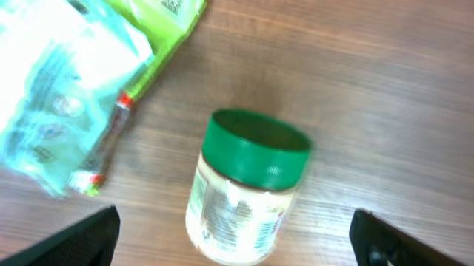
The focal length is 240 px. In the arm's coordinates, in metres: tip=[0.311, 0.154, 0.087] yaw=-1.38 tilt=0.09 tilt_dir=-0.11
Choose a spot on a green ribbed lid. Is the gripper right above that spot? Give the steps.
Green ribbed lid: at (255, 150)
Where the gripper would land: (233, 179)
Error right in the image ≈ 0.011 m
Error up in the image ≈ 0.015 m
Image right, in the arm's axes = (cos(yaw), sin(yaw)) = (cos(-1.38), sin(-1.38)) = (0.190, -0.982)
Image up, in the arm's axes = (-sin(yaw), cos(yaw)) = (0.982, 0.190)
Move = error right · image right + error up · image up = 0.011 · (0.190, -0.982) + 0.015 · (0.982, 0.190) = (0.017, -0.008) m
Goal = tip + move = (0.311, 0.154) + (0.017, -0.008) = (0.328, 0.146) m
Distance to move = √(0.017² + (-0.008)²) = 0.019 m
Lined up (within 0.02 m)? 0.019 < 0.02, so yes
